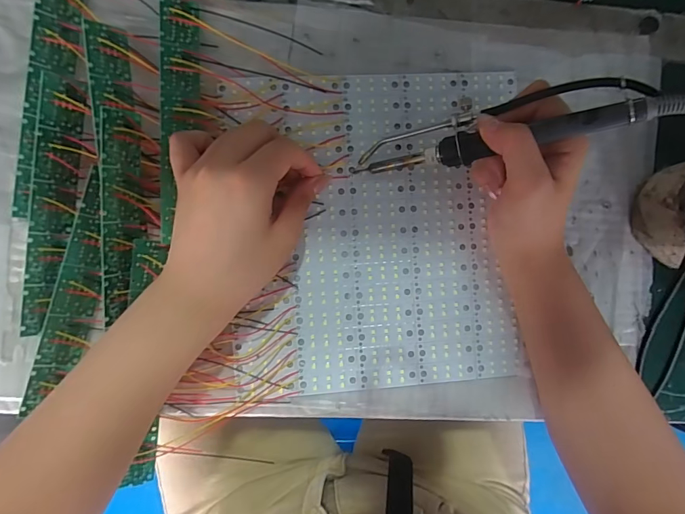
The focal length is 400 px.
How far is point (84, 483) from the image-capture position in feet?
0.830

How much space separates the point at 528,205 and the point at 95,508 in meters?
0.319

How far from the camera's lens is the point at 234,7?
12.18 inches

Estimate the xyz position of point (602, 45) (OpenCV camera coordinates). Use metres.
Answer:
(0.211, -0.172, 0.304)

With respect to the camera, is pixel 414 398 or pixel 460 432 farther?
pixel 460 432

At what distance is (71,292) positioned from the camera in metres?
0.302

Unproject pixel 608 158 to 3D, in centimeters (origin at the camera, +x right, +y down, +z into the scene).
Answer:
(21.5, -8.0, 30.3)

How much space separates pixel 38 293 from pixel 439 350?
0.940ft

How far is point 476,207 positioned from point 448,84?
0.324 ft

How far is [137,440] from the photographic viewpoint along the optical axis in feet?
0.886

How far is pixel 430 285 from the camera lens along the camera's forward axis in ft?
1.015

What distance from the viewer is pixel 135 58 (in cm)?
30.2

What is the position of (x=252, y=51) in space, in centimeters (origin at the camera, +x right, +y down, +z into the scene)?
(-6.5, -15.3, 30.9)

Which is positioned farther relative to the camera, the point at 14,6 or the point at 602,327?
the point at 14,6

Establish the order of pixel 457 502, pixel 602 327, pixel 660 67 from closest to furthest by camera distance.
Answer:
1. pixel 602 327
2. pixel 660 67
3. pixel 457 502

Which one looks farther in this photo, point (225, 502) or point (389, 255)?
point (225, 502)

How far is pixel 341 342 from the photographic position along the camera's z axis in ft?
1.020

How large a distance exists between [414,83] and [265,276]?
185mm

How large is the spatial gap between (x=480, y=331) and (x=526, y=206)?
121 millimetres

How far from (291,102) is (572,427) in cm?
31.2

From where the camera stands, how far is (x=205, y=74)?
1.006 ft

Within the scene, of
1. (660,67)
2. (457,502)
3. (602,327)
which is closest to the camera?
(602,327)

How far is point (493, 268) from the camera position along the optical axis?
30.6 cm
